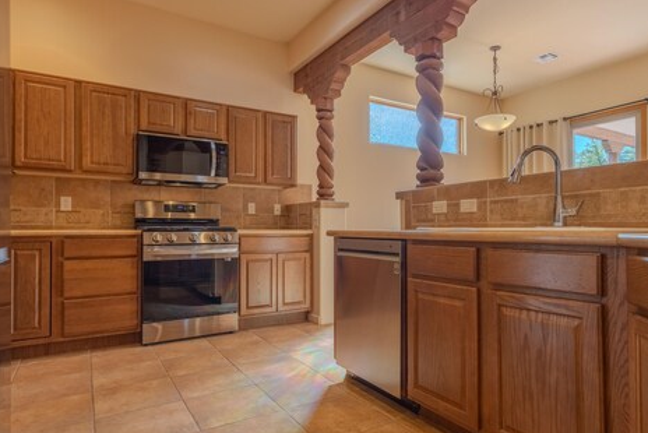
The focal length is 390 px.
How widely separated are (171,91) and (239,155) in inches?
33.6

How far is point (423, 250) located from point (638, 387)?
0.93m

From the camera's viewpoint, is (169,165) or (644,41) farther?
(644,41)

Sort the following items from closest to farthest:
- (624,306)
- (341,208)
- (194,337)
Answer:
(624,306) < (194,337) < (341,208)

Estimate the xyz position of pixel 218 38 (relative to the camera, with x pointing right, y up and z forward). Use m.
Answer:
(-1.08, 1.84, 4.21)

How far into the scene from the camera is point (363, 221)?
5.17m

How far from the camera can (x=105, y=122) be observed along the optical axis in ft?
11.5

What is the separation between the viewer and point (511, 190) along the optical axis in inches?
81.7

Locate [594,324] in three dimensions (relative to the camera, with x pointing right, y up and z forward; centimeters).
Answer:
(85, -34, 116)

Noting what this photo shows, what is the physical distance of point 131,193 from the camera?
381 cm

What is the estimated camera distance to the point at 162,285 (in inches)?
130

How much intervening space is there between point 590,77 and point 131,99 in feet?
18.6

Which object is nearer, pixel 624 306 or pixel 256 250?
pixel 624 306

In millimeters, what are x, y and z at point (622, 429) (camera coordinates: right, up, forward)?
(881, -630, 1085)

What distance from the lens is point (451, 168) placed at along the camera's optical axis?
6083mm

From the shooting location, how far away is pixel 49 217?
350 centimetres

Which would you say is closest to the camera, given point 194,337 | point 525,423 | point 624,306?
point 624,306

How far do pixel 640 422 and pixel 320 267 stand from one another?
3.03m

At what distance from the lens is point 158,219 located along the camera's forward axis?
149 inches

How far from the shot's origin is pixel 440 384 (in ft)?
5.52

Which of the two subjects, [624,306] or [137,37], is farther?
[137,37]

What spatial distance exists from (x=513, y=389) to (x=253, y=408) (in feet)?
4.25

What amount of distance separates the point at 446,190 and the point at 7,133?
218 cm
